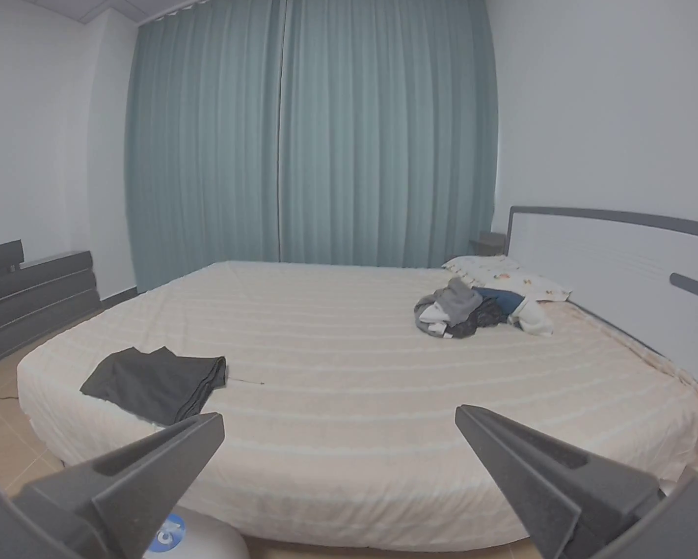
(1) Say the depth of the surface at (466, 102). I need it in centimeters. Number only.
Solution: 162.8
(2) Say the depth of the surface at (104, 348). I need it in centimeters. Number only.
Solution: 51.6
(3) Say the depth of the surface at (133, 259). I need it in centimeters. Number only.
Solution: 205.5
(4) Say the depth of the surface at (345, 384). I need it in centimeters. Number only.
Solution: 51.9
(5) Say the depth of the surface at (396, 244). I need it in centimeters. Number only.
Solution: 195.4
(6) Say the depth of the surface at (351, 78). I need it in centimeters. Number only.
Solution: 163.1
